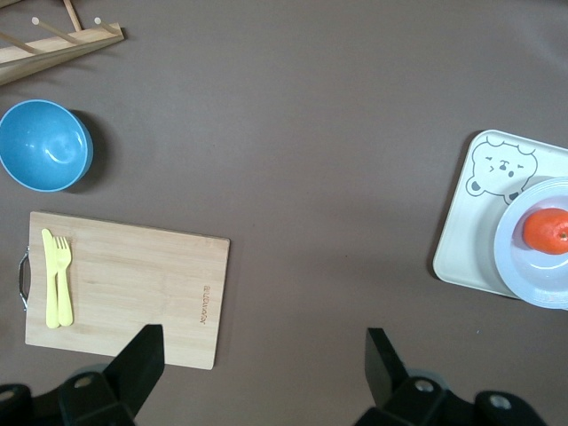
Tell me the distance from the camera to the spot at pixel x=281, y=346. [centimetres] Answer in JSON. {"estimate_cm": 61.9}
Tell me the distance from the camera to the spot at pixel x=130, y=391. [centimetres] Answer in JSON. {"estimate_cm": 12.2}
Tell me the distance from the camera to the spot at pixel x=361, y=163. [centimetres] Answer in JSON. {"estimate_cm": 57.6}
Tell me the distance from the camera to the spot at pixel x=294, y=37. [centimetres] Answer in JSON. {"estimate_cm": 54.4}
